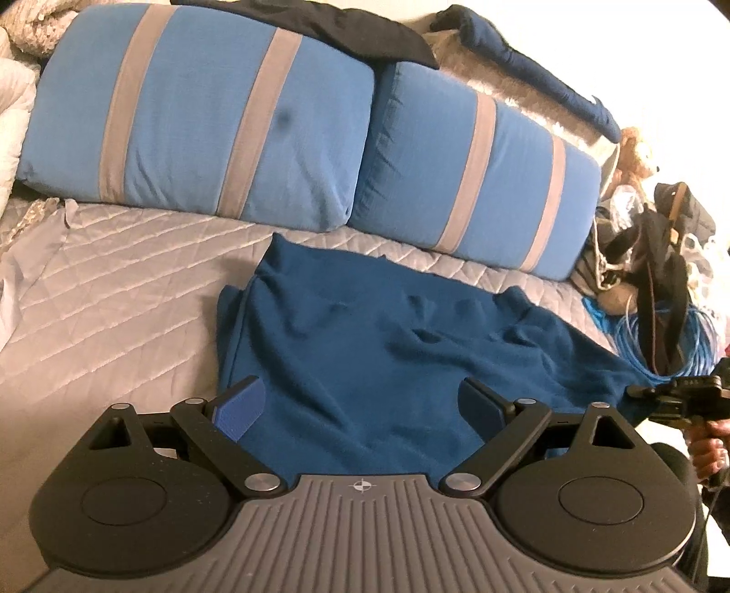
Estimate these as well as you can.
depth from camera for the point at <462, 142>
51.6 centimeters

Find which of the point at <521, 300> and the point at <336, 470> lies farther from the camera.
The point at <521, 300>

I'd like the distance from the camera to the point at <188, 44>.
31.4 centimeters

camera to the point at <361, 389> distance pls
28.8 centimeters

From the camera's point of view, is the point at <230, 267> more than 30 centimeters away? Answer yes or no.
Yes

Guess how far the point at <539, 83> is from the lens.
52.9 centimeters

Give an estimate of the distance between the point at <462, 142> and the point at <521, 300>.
28.7 centimeters

